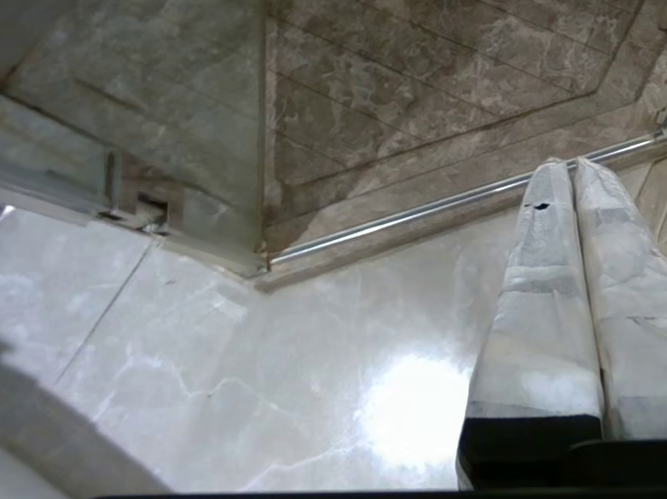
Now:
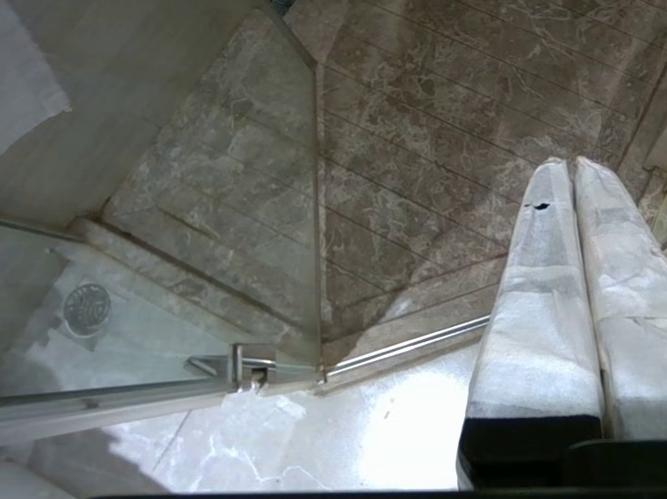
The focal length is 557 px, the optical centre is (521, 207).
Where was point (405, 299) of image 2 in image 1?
[371, 178]
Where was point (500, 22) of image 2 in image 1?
out of view
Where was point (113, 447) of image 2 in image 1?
[6, 358]
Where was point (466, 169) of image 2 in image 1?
[446, 28]
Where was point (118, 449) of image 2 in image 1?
[12, 360]
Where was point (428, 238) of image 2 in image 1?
[400, 105]
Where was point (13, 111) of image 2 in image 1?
out of view
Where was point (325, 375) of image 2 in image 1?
[268, 262]
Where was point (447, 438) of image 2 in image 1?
[421, 343]
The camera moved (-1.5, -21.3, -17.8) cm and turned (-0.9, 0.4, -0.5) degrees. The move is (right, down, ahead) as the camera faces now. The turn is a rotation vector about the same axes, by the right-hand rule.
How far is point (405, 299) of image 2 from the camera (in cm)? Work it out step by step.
In image 1: (371, 178)
Lens distortion: small
Corrected for the turn = (371, 178) rotated by (0.9, -0.4, 0.5) degrees = (367, 168)
Parallax in y = 168 - 299 = -131 px
Pixels from centre = 168 - 207 = -39 px
Depth = (focal length * move down - pixels from centre * move ahead) / parallax = (557 * (-21.3) - (-39) * (-17.8)) / (-131) = (-11864.1 - 694.2) / (-131) = -12558.3 / (-131) = 95.9 cm
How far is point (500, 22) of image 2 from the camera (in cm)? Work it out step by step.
In image 1: out of view, so can't triangulate
Depth ~ 108.0 cm
